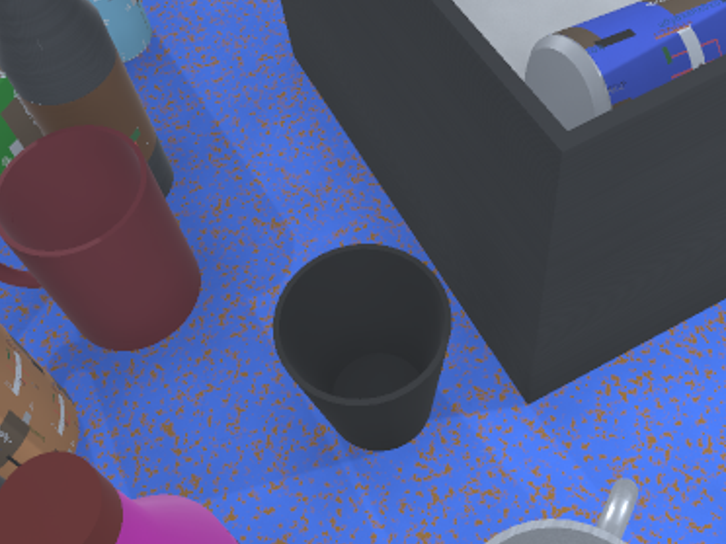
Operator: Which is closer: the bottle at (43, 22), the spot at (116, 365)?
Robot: The bottle at (43, 22)
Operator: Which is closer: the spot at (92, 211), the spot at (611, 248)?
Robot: The spot at (611, 248)
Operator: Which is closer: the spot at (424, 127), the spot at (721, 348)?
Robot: The spot at (424, 127)
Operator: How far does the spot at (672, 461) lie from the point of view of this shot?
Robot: 17.9 inches
